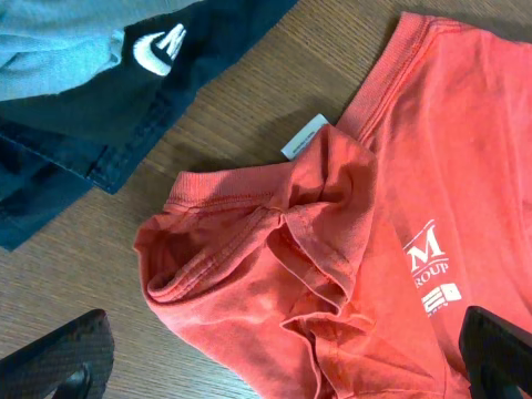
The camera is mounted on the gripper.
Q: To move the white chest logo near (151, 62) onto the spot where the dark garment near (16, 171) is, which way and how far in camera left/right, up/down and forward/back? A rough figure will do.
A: left by 0.06 metres, down by 0.04 metres, forward by 0.01 metres
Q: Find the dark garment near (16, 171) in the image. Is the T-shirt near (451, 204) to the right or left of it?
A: right
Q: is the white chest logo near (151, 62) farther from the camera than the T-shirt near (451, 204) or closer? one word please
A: closer
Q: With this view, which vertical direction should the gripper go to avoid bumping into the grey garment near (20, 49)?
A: down
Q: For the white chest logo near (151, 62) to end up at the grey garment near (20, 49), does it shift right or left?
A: left
